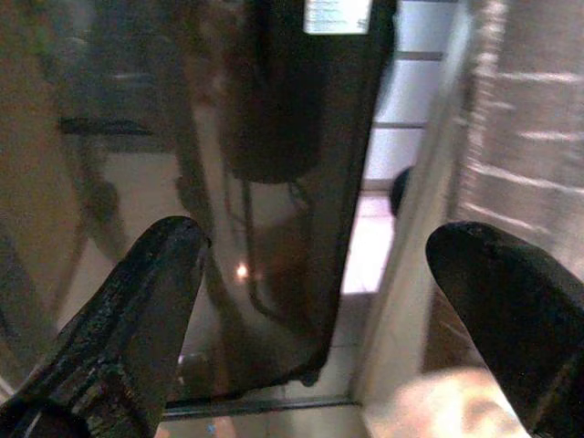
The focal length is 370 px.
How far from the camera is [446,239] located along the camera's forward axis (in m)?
0.097

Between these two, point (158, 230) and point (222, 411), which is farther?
point (222, 411)

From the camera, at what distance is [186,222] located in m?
0.095

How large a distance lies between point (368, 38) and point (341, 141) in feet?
0.396

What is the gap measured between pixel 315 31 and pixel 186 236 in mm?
333

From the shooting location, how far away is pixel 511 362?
7.4 centimetres

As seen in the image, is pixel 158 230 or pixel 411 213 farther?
pixel 411 213

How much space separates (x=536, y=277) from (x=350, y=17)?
1.169 ft

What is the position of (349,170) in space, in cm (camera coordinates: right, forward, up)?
(7.6, 48.5, 5.8)

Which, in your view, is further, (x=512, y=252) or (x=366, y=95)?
(x=366, y=95)

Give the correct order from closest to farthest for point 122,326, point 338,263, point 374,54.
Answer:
1. point 122,326
2. point 374,54
3. point 338,263

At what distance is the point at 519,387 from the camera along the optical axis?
7.2 centimetres

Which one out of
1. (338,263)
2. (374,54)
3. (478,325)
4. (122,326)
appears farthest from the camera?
(338,263)

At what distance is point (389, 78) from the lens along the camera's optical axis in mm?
412

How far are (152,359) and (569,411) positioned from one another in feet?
0.242

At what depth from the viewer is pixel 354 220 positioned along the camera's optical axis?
541 mm

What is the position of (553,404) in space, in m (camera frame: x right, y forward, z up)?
(0.046, 0.065, -0.033)

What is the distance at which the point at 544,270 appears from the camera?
6.9cm

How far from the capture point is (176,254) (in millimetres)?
83

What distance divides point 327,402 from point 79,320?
0.849 m

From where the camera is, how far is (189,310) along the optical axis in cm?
9.2

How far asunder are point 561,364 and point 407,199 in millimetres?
432

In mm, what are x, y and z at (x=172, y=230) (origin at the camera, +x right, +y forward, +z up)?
(-29, 88, -4)
